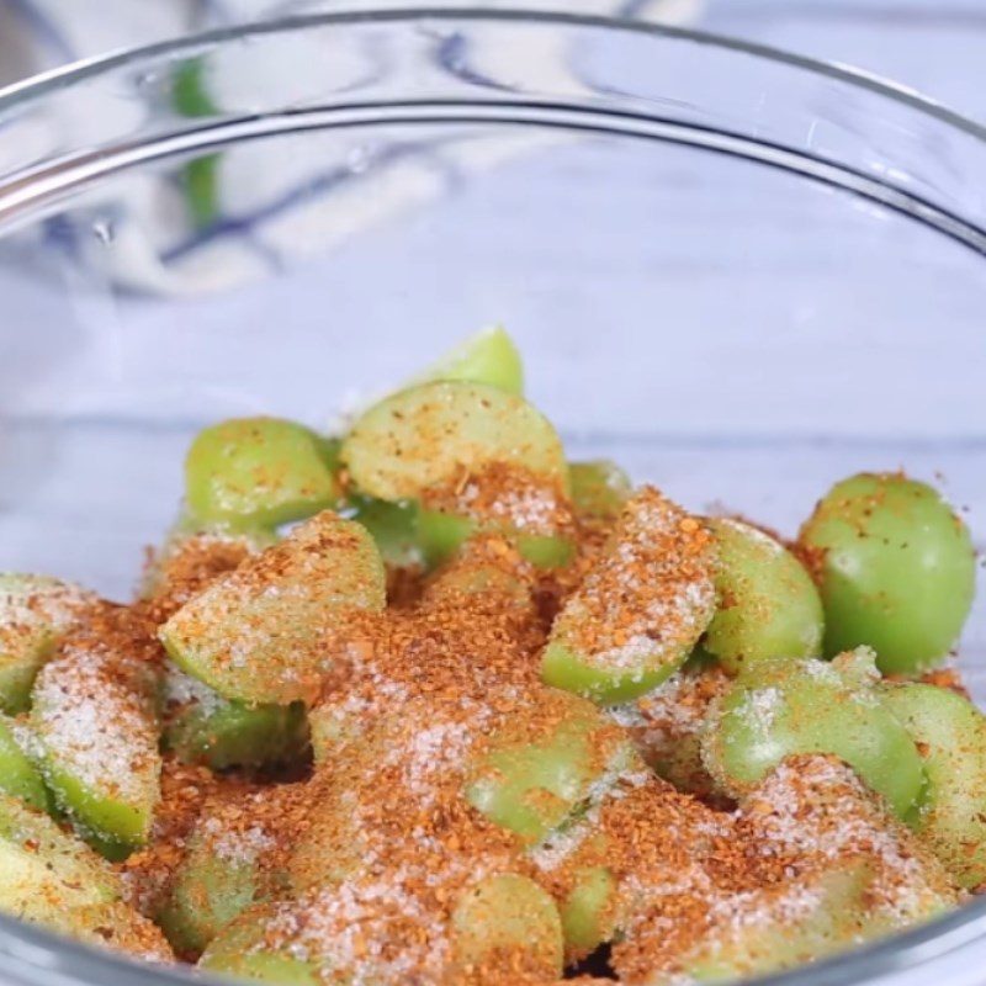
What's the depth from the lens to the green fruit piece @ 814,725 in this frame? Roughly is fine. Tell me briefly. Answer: Estimated at 17 inches.
